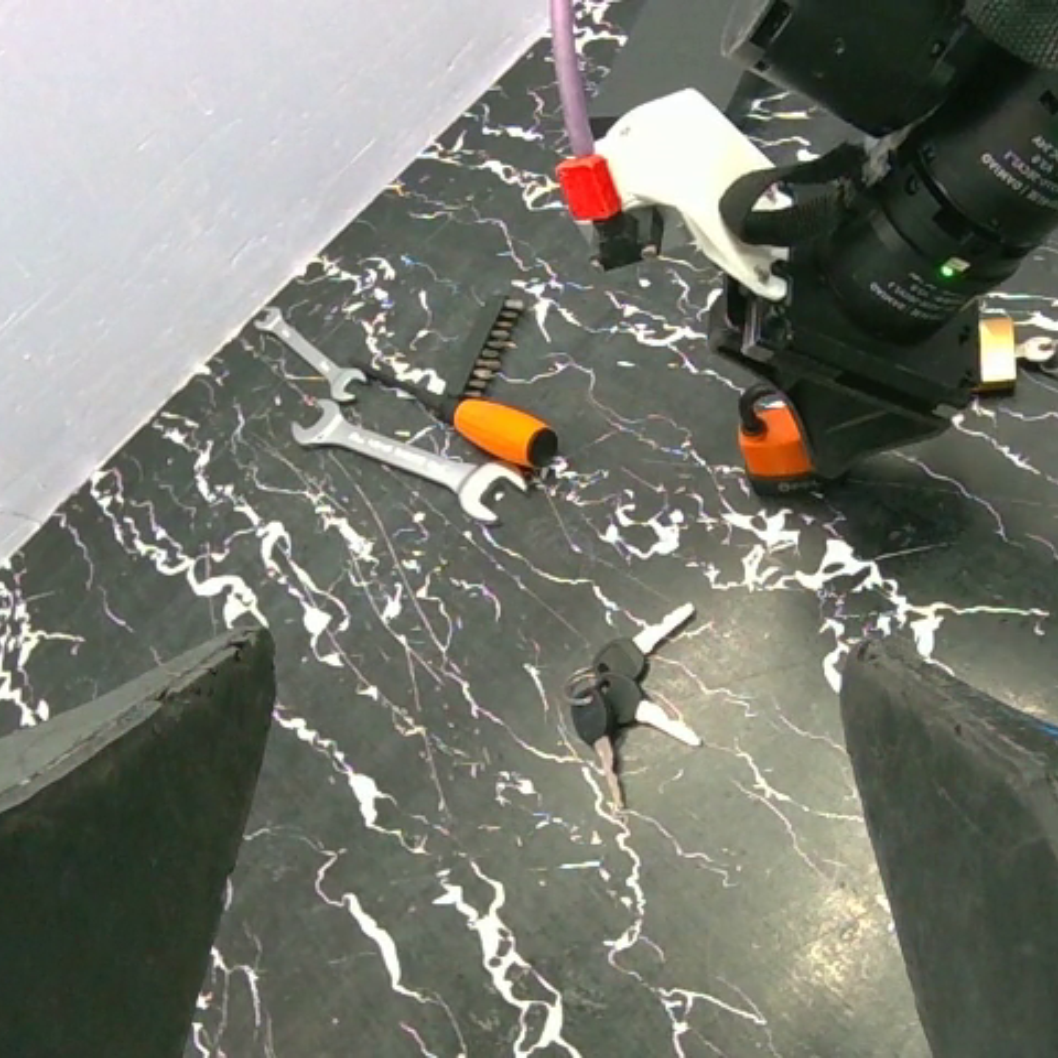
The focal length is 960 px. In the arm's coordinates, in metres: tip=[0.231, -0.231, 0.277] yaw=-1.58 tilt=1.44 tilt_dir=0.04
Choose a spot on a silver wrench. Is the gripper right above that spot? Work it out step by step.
Silver wrench: at (472, 479)
Where the gripper would land: (808, 925)
Gap right in the picture ~ -0.151 m
Gap up in the picture ~ 0.240 m
Picture right, in the arm's axes = (cos(yaw), sin(yaw)) = (cos(-1.58), sin(-1.58)) = (-0.009, -1.000)
Picture up, in the arm's axes = (-sin(yaw), cos(yaw)) = (1.000, -0.009)
Move = gap right * picture right + gap up * picture up = -0.151 * (-0.009, -1.000) + 0.240 * (1.000, -0.009) = (0.241, 0.149) m
Target = tip + move = (0.231, -0.231) + (0.241, 0.149) = (0.472, -0.082) m
Distance to move = sqrt(0.241**2 + 0.149**2) = 0.283 m
Lined up (within 0.02 m)? 0.283 >= 0.02, so no
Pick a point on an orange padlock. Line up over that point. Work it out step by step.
Orange padlock: at (776, 461)
Where the gripper would land: (808, 925)
Gap right in the picture ~ 0.014 m, after correcting for the viewing angle (in raw pixels, the point is left of the landing spot)
Gap up in the picture ~ 0.193 m
Picture right, in the arm's axes = (cos(yaw), sin(yaw)) = (cos(-1.58), sin(-1.58)) = (-0.009, -1.000)
Picture up, in the arm's axes = (-sin(yaw), cos(yaw)) = (1.000, -0.009)
Move = gap right * picture right + gap up * picture up = 0.014 * (-0.009, -1.000) + 0.193 * (1.000, -0.009) = (0.193, -0.016) m
Target = tip + move = (0.231, -0.231) + (0.193, -0.016) = (0.424, -0.247) m
Distance to move = sqrt(0.193**2 + (-0.016)**2) = 0.194 m
Lined up to begin with (within 0.02 m)? 0.194 >= 0.02, so no
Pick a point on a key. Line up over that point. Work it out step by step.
Key: at (622, 660)
Where the gripper would land: (808, 925)
Gap right in the picture ~ -0.069 m
Gap up in the picture ~ 0.118 m
Picture right, in the arm's axes = (cos(yaw), sin(yaw)) = (cos(-1.58), sin(-1.58)) = (-0.009, -1.000)
Picture up, in the arm's axes = (-sin(yaw), cos(yaw)) = (1.000, -0.009)
Move = gap right * picture right + gap up * picture up = -0.069 * (-0.009, -1.000) + 0.118 * (1.000, -0.009) = (0.119, 0.068) m
Target = tip + move = (0.231, -0.231) + (0.119, 0.068) = (0.350, -0.163) m
Distance to move = sqrt(0.119**2 + 0.068**2) = 0.137 m
Lined up to begin with (within 0.02 m)? 0.137 >= 0.02, so no
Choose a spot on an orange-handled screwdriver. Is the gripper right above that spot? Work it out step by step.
Orange-handled screwdriver: at (499, 428)
Where the gripper would land: (808, 925)
Gap right in the picture ~ -0.127 m
Gap up in the picture ~ 0.254 m
Picture right, in the arm's axes = (cos(yaw), sin(yaw)) = (cos(-1.58), sin(-1.58)) = (-0.009, -1.000)
Picture up, in the arm's axes = (-sin(yaw), cos(yaw)) = (1.000, -0.009)
Move = gap right * picture right + gap up * picture up = -0.127 * (-0.009, -1.000) + 0.254 * (1.000, -0.009) = (0.255, 0.125) m
Target = tip + move = (0.231, -0.231) + (0.255, 0.125) = (0.486, -0.106) m
Distance to move = sqrt(0.255**2 + 0.125**2) = 0.284 m
Lined up (within 0.02 m)? 0.284 >= 0.02, so no
